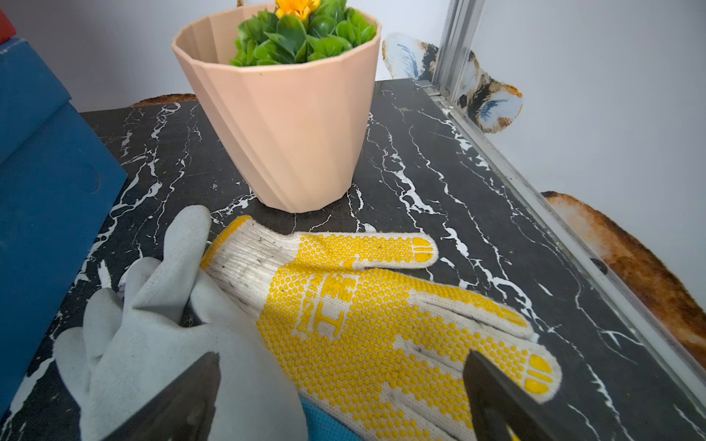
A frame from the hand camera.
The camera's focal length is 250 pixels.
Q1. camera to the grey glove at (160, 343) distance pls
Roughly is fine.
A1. about 12 cm

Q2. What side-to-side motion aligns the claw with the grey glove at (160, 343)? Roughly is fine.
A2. left 9 cm

